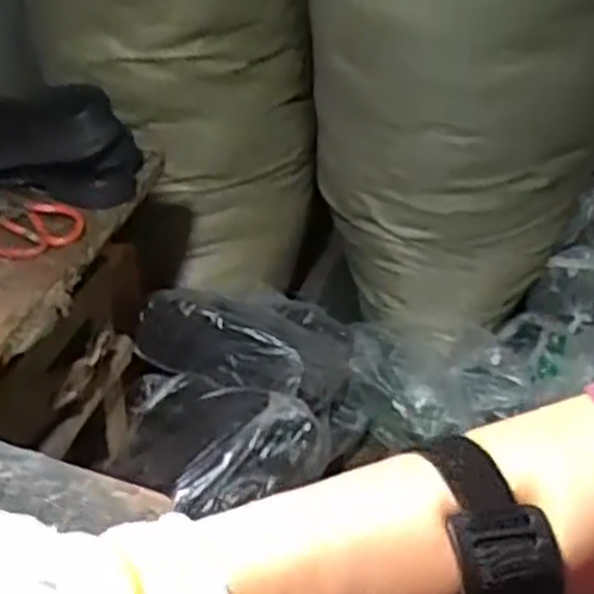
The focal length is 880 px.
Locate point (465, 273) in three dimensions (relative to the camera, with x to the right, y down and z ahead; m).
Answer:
(0.292, -0.040, 1.522)

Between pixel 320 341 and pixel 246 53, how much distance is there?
0.48 m

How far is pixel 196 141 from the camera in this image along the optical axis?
1.48 meters

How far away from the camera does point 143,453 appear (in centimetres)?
120.8

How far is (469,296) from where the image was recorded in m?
1.55

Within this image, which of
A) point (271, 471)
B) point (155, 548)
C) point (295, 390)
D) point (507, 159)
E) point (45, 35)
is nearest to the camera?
point (155, 548)

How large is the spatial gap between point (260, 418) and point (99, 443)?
279mm

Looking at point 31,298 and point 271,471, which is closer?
point 31,298

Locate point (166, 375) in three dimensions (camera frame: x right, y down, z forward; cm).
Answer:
(-19.8, 11.9, 132.8)

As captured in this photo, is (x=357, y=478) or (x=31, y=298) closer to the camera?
(x=357, y=478)

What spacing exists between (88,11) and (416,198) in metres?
0.60

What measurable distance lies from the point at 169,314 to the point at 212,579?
101.8 centimetres

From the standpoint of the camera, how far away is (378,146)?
1405mm

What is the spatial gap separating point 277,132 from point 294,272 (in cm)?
28.5

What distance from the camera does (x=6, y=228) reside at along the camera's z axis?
0.98m

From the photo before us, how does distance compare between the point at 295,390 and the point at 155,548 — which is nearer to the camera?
the point at 155,548

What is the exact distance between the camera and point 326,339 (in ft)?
4.47

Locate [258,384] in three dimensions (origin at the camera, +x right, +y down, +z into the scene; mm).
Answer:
(-51, 115, 1154)

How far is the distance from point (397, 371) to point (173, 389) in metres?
0.36

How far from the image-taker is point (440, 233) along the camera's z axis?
146.9cm

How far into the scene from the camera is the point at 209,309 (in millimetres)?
1260

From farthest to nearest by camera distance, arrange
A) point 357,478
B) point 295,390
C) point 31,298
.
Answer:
point 295,390 → point 31,298 → point 357,478

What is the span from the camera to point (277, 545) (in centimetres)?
28.1
